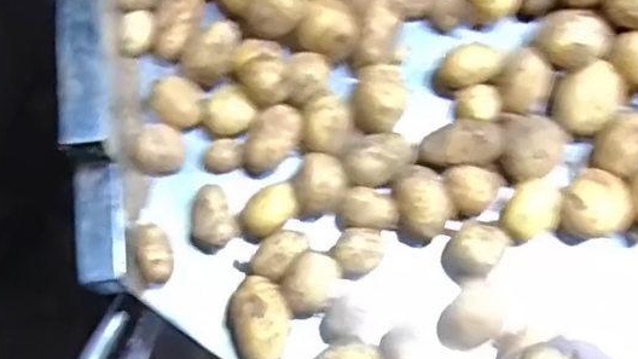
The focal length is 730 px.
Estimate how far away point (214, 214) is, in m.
0.471
